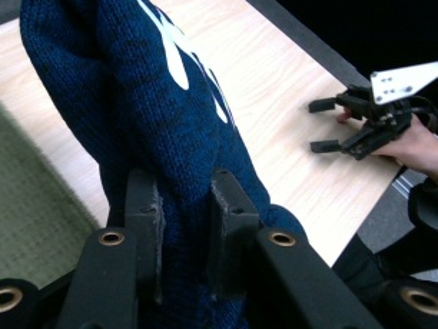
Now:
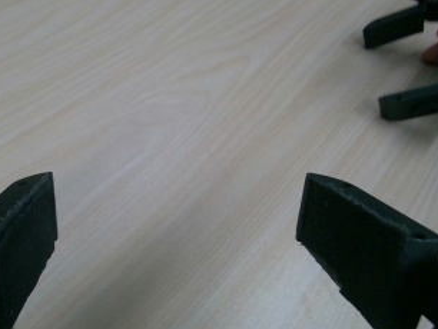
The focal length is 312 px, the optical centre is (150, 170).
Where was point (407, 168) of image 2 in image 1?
[317, 174]
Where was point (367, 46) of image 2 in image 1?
[310, 111]
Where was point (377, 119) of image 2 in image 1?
[309, 151]
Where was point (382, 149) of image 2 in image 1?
[308, 165]
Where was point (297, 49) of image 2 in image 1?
[276, 110]
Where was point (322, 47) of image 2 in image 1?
[288, 110]
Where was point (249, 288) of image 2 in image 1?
hidden
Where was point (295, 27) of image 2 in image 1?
[276, 97]
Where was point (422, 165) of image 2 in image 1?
[324, 174]
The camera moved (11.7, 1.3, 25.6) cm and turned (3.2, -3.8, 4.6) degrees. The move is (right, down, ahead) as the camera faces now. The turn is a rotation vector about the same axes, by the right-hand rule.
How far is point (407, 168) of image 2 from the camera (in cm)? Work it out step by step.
Match in image 1: (317, 174)
Lens distortion: small
Without the rotation = (317, 174) rotated by (-3.2, 3.8, -4.6) degrees = (345, 177)
Parallax in x = 345 - 407 = -62 px
Pixels from centre = 345 - 150 = 195 px
Depth = (focal length * move right - pixels from centre * move ahead) / parallax = (312 * 11.7 - 195 * 25.6) / (-62) = (3650.4 - 4992) / (-62) = -1341.6 / (-62) = 21.6 cm
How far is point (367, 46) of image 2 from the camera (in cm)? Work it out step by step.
Match in image 1: (310, 111)
Lens distortion: small
Without the rotation = (310, 111) rotated by (-3.2, 3.8, -4.6) degrees = (330, 113)
Parallax in y = 113 - 46 = 67 px
Pixels from centre = 113 - 170 = -57 px
Depth = (focal length * move down - pixels from centre * move ahead) / parallax = (312 * 1.3 - (-57) * 25.6) / 67 = (405.6 - (-1459.2)) / 67 = 1864.8 / 67 = 27.8 cm
